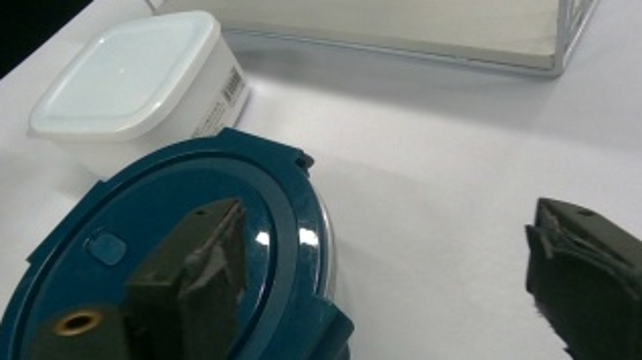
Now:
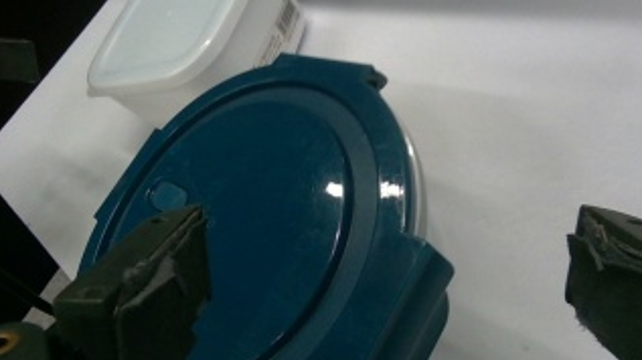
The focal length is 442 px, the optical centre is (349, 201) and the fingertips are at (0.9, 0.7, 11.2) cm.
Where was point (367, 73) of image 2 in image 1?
[297, 155]
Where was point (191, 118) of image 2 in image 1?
[136, 174]
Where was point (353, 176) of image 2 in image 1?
[278, 242]
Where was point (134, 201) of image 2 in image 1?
[72, 248]
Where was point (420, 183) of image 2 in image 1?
[332, 253]
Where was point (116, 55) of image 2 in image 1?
[63, 102]
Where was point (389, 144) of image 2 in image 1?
[310, 219]
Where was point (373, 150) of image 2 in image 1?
[296, 223]
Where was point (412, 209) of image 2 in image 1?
[323, 275]
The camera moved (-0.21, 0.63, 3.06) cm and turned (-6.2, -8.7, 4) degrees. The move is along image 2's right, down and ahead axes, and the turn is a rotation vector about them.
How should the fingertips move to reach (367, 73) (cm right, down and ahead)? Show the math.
Same point in image 1: (297, 155)
Lens distortion: small
Corrected for the turn = (297, 155) rotated by (6.2, 8.7, -4) degrees = (359, 108)
Parallax in y = 108 - 73 = 35 px
Pixels from centre = 108 - 201 = -93 px
Depth = (focal length * move down - pixels from centre * move ahead) / parallax = (442 * 0.63 - (-93) * 3.06) / 35 = (278.46 - (-284.58)) / 35 = 563.04 / 35 = 16.1 cm
Right of the camera = (x - centre x) * depth / focal length = (367 - 349) * 16.1 / 442 = 0.7 cm
Down from the camera = (y - centre y) * depth / focal length = (73 - 201) * 16.1 / 442 = -4.7 cm
Offset = (right, down, depth) - fingertips = (0.7, -4.7, 16.1) - (0.9, 0.7, 11.2) = (-0.2, -5.4, 4.9) cm
Between the fingers? no
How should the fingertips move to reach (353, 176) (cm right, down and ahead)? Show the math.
Same point in image 1: (278, 242)
Lens distortion: small
Corrected for the turn = (278, 242) rotated by (6.2, 8.7, -4) degrees = (347, 196)
Parallax in y = 196 - 176 = 20 px
Pixels from centre = 196 - 201 = -5 px
Depth = (focal length * move down - pixels from centre * move ahead) / parallax = (442 * 0.63 - (-5) * 3.06) / 20 = (278.46 - (-15.3)) / 20 = 293.76 / 20 = 14.7 cm
Right of the camera = (x - centre x) * depth / focal length = (353 - 349) * 14.7 / 442 = 0.1 cm
Down from the camera = (y - centre y) * depth / focal length = (176 - 201) * 14.7 / 442 = -0.8 cm
Offset = (right, down, depth) - fingertips = (0.1, -0.8, 14.7) - (0.9, 0.7, 11.2) = (-0.8, -1.5, 3.5) cm
Between the fingers? no
